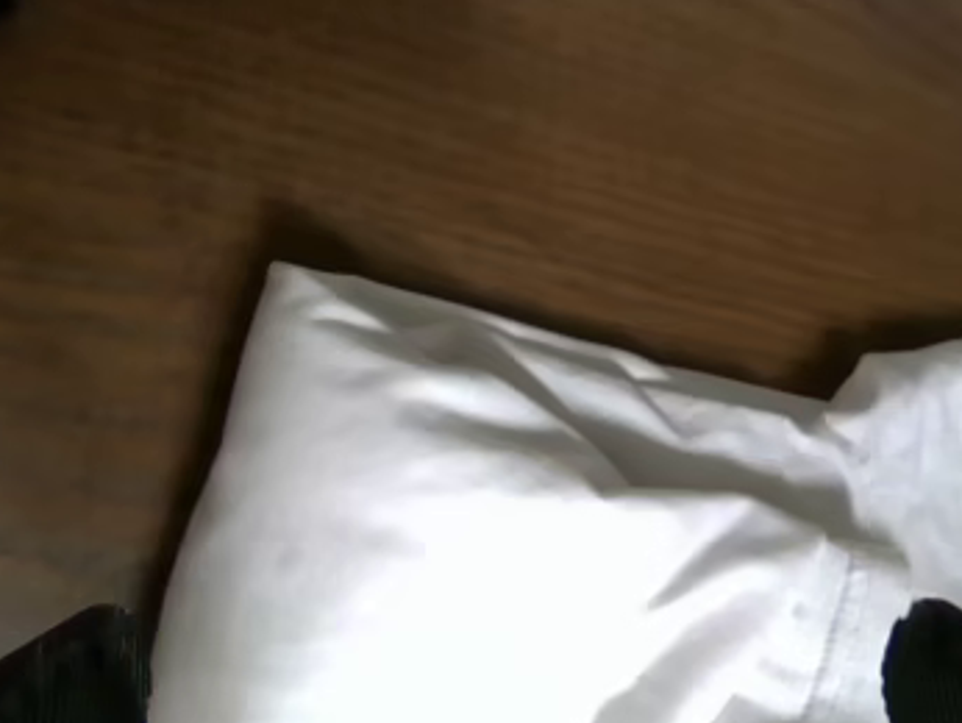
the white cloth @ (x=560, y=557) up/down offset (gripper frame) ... Down by 76 mm.
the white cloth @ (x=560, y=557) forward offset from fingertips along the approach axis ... 105 mm.
